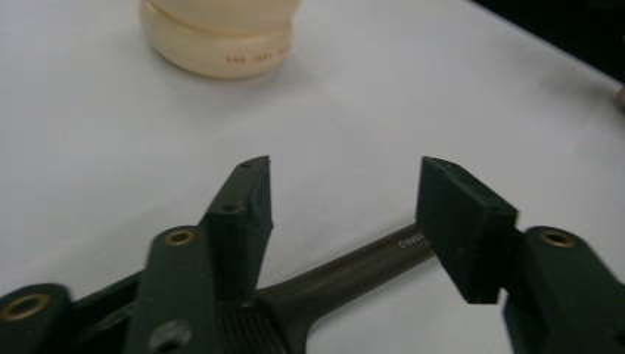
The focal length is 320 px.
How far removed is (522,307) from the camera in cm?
6.5

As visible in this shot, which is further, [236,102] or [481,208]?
[236,102]

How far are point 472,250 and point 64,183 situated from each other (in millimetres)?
170

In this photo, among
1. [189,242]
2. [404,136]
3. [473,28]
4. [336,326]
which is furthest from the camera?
[473,28]

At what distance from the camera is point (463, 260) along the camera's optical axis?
0.261 ft

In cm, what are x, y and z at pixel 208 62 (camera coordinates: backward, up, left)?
(-19.9, 7.1, 6.5)

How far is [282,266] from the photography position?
0.491 ft

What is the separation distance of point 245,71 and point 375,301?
0.521ft

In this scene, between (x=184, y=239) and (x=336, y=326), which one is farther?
(x=336, y=326)

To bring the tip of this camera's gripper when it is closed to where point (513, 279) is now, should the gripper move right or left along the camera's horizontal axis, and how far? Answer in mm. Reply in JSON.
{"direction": "right", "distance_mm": 35}

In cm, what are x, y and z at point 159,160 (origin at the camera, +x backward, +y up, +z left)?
(-16.8, 0.9, 8.0)

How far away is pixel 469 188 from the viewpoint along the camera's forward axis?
3.18 inches

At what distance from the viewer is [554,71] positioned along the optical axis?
0.38 metres

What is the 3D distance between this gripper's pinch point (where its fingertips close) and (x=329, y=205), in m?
0.07

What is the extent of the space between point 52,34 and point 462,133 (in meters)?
0.30

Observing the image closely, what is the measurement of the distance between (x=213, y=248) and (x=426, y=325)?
0.12 metres

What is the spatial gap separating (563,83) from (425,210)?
38.0 centimetres

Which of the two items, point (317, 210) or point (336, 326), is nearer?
point (336, 326)

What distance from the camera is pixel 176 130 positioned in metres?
0.18

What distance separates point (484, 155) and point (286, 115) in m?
0.15

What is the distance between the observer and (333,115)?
0.743 feet

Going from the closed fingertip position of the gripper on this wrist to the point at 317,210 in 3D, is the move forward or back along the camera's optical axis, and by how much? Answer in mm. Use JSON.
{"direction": "forward", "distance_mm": 62}

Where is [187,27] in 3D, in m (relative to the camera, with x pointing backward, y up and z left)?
(-0.187, 0.088, 0.073)

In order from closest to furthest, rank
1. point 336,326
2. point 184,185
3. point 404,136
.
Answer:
1. point 336,326
2. point 184,185
3. point 404,136

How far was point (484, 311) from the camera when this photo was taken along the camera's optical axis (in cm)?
16.2

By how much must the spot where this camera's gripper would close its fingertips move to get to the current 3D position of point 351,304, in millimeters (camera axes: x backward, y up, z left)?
(-35, -57, -8)

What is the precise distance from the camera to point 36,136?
0.519ft
